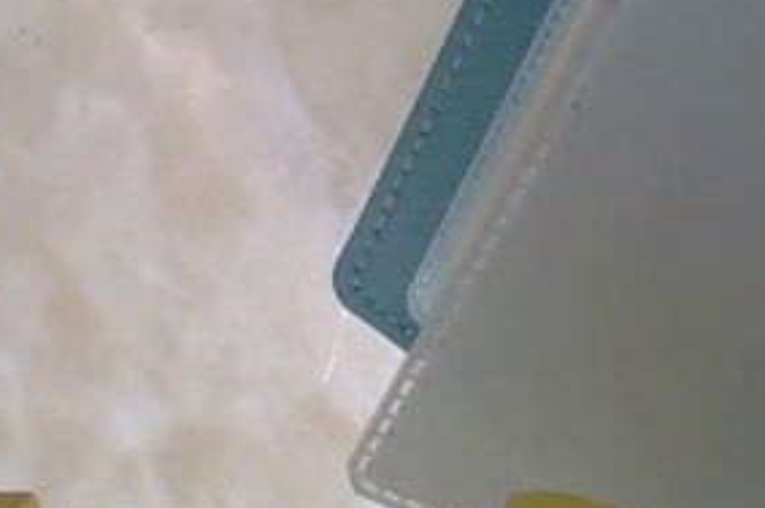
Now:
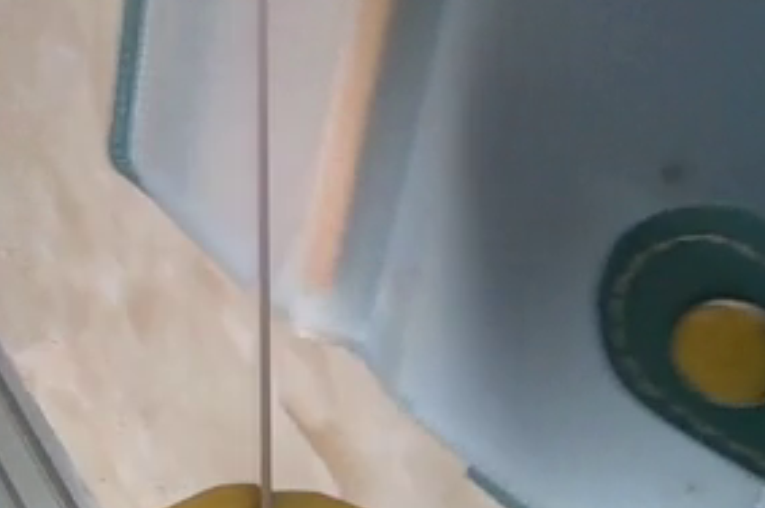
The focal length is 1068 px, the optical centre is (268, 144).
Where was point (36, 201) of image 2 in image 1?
[7, 300]
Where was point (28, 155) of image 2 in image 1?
[6, 238]
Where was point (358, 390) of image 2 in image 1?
out of view
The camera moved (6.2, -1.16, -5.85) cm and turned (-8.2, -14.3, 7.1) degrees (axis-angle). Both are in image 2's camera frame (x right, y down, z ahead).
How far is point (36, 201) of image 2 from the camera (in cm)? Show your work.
In image 1: (7, 300)
Lens distortion: small
With the camera's turn undone = (7, 300) rotated by (8.2, 14.3, -7.1) degrees = (291, 157)
Parallax in x = 291 - 36 = 255 px
Pixels from centre = 291 - 268 = 23 px
Depth = (focal length * move right - pixels from centre * move ahead) / parallax = (1068 * 6.2 - 23 * (-5.85)) / 255 = (6621.6 - (-134.55)) / 255 = 6756.15 / 255 = 26.5 cm
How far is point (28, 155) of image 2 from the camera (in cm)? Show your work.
In image 1: (6, 238)
Lens distortion: small
With the camera's turn undone = (6, 238) rotated by (8.2, 14.3, -7.1) degrees = (282, 98)
Parallax in x = 282 - 28 = 254 px
Pixels from centre = 282 - 268 = 14 px
Depth = (focal length * move right - pixels from centre * move ahead) / parallax = (1068 * 6.2 - 14 * (-5.85)) / 254 = (6621.6 - (-81.9)) / 254 = 6703.5 / 254 = 26.4 cm
